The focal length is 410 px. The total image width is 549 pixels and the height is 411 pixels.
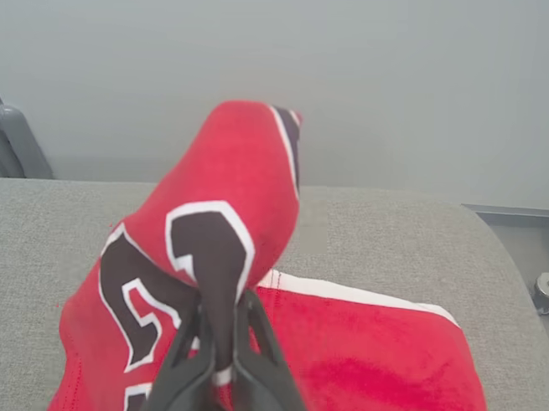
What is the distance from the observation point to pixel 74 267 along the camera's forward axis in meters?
0.300

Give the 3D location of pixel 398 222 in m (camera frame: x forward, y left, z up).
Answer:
(0.380, -0.107, -0.015)

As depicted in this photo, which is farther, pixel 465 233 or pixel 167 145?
pixel 167 145

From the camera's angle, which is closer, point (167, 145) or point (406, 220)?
point (406, 220)

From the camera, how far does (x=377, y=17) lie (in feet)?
1.641

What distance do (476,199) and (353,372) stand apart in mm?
632

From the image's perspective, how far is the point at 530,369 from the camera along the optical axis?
1.007 ft

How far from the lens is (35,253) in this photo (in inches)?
12.02

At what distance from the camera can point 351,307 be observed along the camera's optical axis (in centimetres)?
27.6

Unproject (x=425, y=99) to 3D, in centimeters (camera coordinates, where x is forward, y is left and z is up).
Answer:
(59.7, -20.0, 14.2)

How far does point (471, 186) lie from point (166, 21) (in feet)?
1.844

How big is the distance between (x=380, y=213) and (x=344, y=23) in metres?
0.248

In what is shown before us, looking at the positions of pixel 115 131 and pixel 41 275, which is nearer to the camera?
pixel 41 275

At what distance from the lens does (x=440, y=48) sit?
0.537 meters

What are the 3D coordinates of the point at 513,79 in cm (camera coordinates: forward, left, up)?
(57.8, -30.2, 16.0)

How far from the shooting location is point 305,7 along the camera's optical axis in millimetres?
486

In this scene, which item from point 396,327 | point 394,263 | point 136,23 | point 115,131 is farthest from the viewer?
point 115,131

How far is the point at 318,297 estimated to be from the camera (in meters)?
0.277

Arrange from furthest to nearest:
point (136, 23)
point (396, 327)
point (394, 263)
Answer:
point (136, 23) > point (394, 263) > point (396, 327)

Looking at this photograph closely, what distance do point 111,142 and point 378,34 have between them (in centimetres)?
41.4

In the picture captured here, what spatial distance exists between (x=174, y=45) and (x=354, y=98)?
0.814 feet

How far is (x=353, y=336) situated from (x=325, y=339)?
0.71 inches

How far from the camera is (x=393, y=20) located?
0.505 meters
